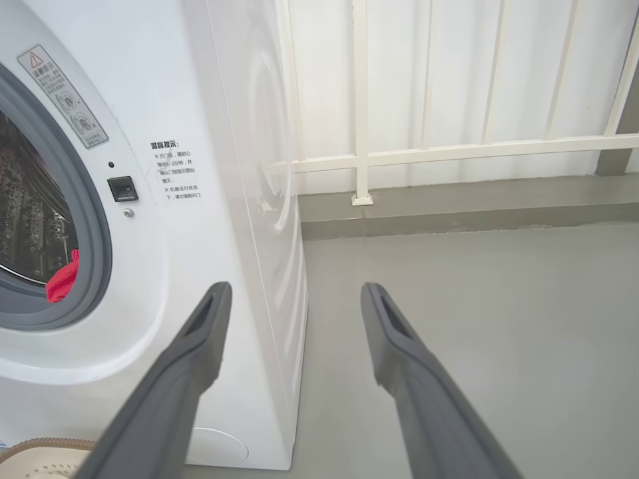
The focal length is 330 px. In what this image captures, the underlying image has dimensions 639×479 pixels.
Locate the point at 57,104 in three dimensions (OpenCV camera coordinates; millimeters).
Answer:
(-210, -110, 245)

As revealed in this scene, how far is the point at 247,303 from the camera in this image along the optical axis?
1.014 ft

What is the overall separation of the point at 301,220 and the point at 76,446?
878 mm

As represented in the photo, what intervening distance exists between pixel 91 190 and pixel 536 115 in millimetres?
1329

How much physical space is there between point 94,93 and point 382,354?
0.931 feet

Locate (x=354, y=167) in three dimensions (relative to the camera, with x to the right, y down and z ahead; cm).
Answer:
(12.6, -27.0, 127.9)

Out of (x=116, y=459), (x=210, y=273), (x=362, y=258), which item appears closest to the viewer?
(x=116, y=459)

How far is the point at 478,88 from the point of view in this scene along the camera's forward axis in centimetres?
114.2

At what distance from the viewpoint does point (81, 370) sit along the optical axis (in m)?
0.384

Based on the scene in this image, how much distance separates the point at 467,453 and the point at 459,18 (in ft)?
4.230

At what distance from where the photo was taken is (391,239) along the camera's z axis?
1132mm

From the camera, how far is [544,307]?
78.8cm

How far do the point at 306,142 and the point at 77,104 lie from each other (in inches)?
39.90

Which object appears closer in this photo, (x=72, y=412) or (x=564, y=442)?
(x=72, y=412)

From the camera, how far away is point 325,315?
806mm

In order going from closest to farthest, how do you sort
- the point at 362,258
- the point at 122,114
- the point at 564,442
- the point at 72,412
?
the point at 122,114, the point at 72,412, the point at 564,442, the point at 362,258

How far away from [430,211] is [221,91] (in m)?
0.975

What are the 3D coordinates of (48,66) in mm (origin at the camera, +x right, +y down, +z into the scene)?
(-207, -133, 233)

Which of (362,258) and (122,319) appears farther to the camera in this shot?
(362,258)

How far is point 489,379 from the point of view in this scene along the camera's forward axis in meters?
0.621

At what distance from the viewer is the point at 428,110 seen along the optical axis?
3.787 ft

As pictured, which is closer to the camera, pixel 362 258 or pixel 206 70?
pixel 206 70

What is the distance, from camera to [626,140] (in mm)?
1161
